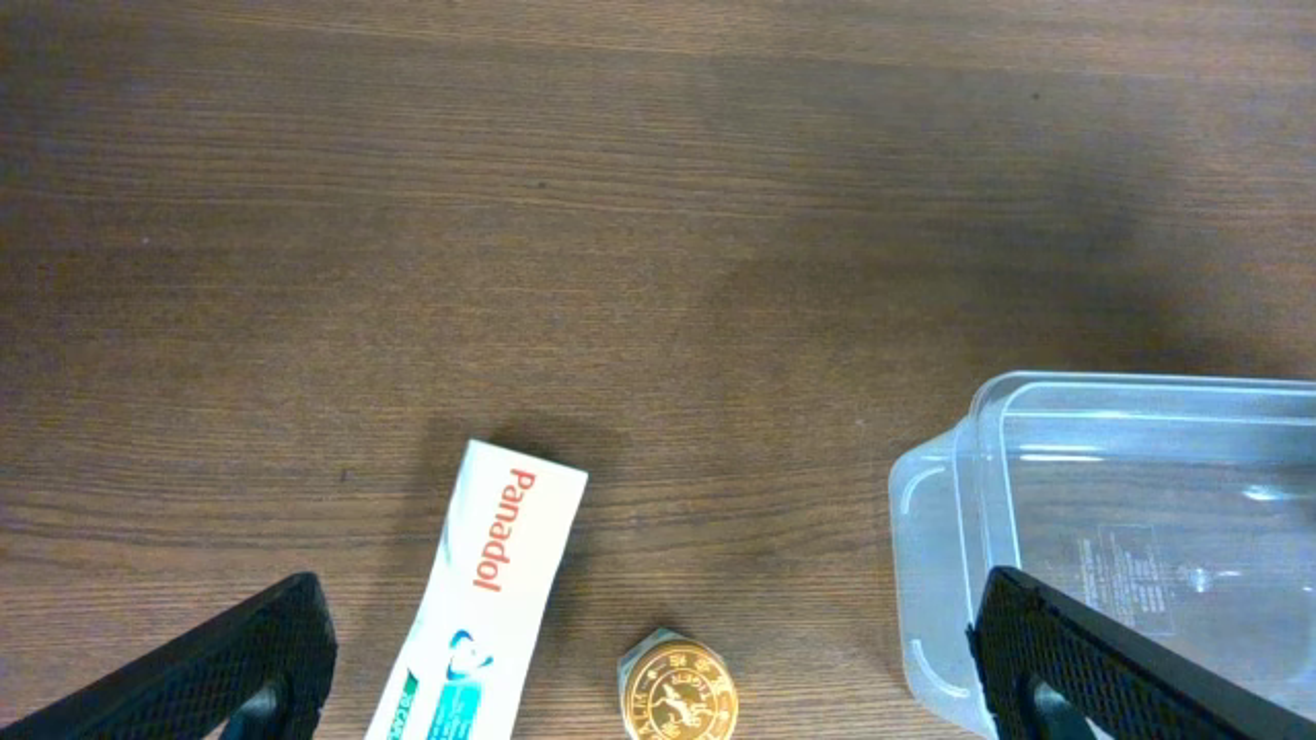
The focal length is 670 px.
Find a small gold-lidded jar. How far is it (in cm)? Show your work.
Position in the image: (673, 677)
Opposite edges: (619, 684), (733, 684)
Size in pixels = 733 - 619 = 114 px
Physical size ≈ 3.9 cm
Depth = focal length × physical size / size in pixels = 670 × 3.9 / 114 = 22.9 cm
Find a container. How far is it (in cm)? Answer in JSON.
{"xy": [1121, 484], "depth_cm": 32.2}
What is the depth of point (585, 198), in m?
0.343
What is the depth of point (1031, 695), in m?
0.083
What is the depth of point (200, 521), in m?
0.276
